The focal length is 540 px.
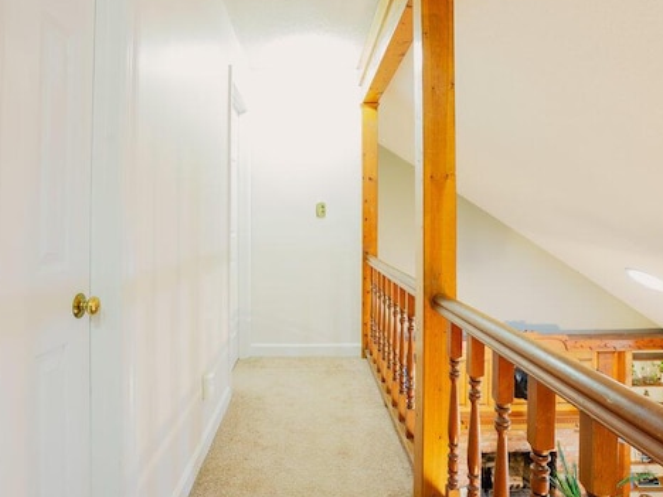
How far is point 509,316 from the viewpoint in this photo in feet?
22.0

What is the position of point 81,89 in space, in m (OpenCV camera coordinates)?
(-0.63, -0.40, 1.42)

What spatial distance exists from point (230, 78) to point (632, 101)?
7.83ft

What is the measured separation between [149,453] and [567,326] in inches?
241

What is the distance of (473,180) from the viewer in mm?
4967

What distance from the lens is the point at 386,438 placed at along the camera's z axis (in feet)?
9.35

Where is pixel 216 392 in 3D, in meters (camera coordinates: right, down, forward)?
(-0.63, 0.80, 3.02)

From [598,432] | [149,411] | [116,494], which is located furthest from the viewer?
[149,411]

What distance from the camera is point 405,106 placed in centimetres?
448

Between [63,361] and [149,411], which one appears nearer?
[63,361]

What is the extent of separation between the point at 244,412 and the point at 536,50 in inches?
101

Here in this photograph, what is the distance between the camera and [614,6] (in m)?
1.94

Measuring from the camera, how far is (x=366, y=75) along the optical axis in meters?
4.21

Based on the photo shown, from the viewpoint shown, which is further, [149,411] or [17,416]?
[149,411]

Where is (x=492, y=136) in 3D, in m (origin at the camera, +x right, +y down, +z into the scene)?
(1.12, -0.78, 3.69)

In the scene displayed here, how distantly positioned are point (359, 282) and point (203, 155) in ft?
7.66

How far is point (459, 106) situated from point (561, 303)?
4.08 meters

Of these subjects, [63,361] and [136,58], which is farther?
[136,58]

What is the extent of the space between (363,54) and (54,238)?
3.33m

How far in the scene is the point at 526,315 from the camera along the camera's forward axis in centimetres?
670

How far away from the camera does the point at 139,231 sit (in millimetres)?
1645

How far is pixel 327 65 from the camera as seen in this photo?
4556 millimetres

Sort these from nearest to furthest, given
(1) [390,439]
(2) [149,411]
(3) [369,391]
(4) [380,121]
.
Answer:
(2) [149,411] → (1) [390,439] → (3) [369,391] → (4) [380,121]
